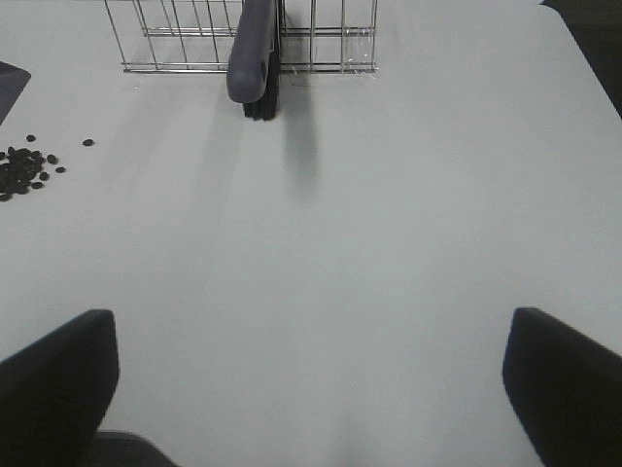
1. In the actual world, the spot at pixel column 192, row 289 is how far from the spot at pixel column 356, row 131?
23.8cm
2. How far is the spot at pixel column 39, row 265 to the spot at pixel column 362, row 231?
27.5cm
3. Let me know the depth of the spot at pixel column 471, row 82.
56.4cm
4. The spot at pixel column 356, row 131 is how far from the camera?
51.4cm
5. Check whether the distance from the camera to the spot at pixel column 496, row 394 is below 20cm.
Nope
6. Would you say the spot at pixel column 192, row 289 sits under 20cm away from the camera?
Nope
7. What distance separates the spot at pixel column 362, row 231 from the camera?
43.0cm
